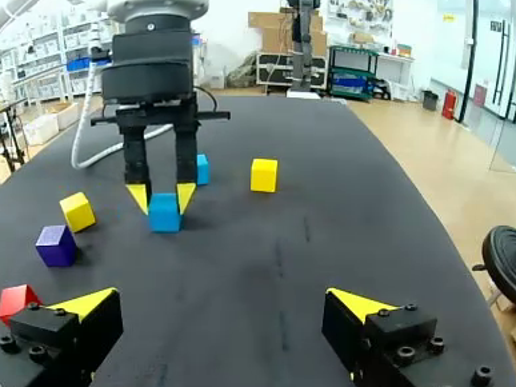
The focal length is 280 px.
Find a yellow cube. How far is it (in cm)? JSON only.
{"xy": [78, 210], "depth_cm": 27.7}
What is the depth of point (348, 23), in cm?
358.9
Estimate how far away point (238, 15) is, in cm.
362.0
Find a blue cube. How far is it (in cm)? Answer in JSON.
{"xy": [163, 214], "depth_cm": 27.4}
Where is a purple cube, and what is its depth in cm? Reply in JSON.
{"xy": [56, 244], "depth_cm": 22.5}
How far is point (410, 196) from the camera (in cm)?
33.2
